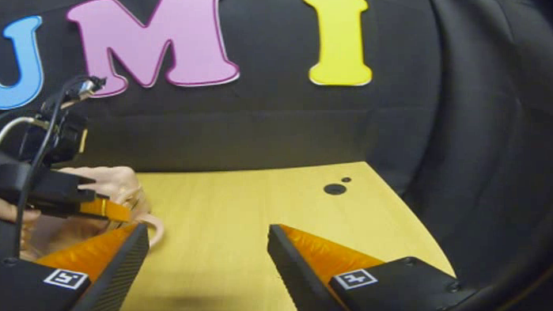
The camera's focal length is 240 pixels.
> Which of the spot at (255,225) and the spot at (274,117) is at the front, depth-wise?
The spot at (255,225) is the nearer one.
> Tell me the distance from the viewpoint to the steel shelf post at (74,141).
I don't see the steel shelf post anywhere in the frame.
> Can you see the table?
yes
> How far is the spot at (355,271) from where the picture was taken?
0.085 meters.
